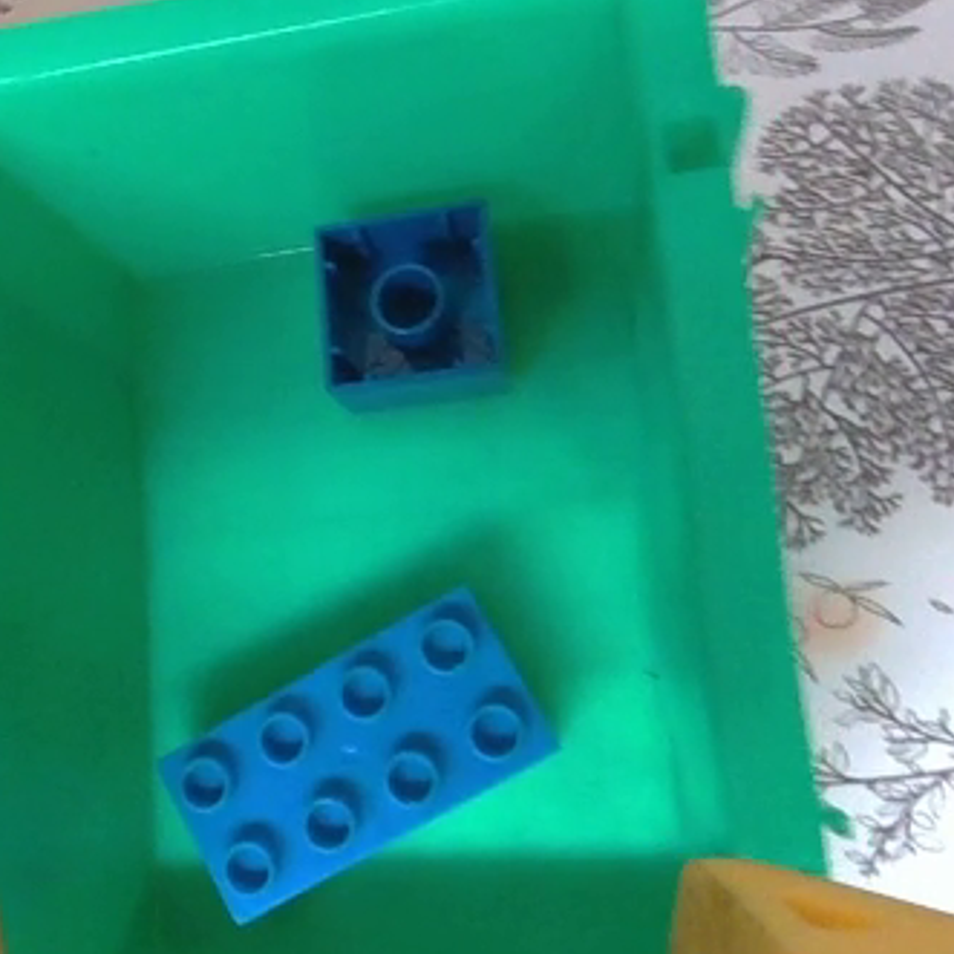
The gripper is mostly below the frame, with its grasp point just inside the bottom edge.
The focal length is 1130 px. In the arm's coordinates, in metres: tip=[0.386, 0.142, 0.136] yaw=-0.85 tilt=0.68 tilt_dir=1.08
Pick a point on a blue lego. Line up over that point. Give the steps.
Blue lego: at (419, 719)
Spot straight below the gripper: (505, 800)
Gap right in the image ≈ -0.011 m
Gap up in the image ≈ 0.015 m
Image right, in the arm's axes = (cos(yaw), sin(yaw)) = (cos(-0.85), sin(-0.85)) = (0.660, -0.751)
Image up, in the arm's axes = (-sin(yaw), cos(yaw)) = (0.751, 0.660)
Move = gap right * image right + gap up * image up = -0.011 * (0.660, -0.751) + 0.015 * (0.751, 0.660) = (0.004, 0.018) m
New position = tip + move = (0.386, 0.142) + (0.004, 0.018) = (0.390, 0.160) m
Length of the move = sqrt(0.004^2 + 0.018^2) = 0.018 m
Lined up to begin with (within 0.02 m)? 0.018 < 0.02, so yes
